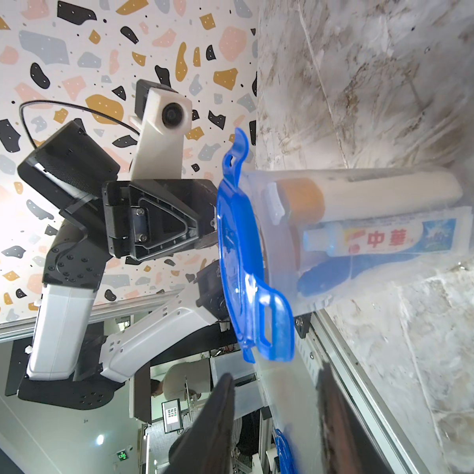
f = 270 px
| wrist frame vert delta from the tool axis to the white tube @ (380, 238) | up: 2.0 centimeters |
| the white tube @ (380, 238) sideways distance from gripper | right: 5.7 centimeters |
| range to the white tube @ (380, 238) | 14.8 centimeters |
